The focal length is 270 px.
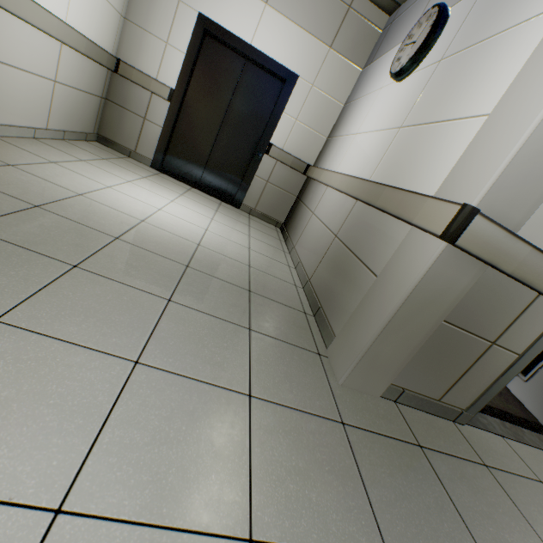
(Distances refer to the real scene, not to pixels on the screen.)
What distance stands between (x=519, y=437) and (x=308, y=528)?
222 centimetres

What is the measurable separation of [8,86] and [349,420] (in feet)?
12.2

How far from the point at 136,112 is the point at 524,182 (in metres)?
4.56

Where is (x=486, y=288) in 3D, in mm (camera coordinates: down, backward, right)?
(89, -1456, 1147)

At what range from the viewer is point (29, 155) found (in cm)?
247

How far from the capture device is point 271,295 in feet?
7.40

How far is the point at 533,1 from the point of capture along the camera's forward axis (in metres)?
1.41

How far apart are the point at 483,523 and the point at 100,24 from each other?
17.4 feet

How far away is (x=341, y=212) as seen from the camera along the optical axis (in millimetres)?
2636

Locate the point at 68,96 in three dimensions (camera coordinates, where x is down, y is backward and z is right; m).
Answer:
(-2.01, -3.17, -2.33)

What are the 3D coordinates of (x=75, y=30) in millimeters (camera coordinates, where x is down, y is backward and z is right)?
(-2445, -2795, -1990)

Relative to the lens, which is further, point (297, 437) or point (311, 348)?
point (311, 348)

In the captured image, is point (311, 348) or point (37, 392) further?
point (311, 348)

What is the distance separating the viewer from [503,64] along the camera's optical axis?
1.44m

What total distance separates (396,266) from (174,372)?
4.15 ft

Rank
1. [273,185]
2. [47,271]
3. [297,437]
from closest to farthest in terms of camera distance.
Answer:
1. [297,437]
2. [47,271]
3. [273,185]

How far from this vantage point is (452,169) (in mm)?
1446

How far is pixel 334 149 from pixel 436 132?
208cm

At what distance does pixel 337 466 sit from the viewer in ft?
3.68

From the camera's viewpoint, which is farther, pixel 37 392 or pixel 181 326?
pixel 181 326

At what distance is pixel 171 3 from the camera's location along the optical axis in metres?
3.53

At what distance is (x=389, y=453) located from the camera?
1324 mm

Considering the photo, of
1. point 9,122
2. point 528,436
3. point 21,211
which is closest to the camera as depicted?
point 21,211
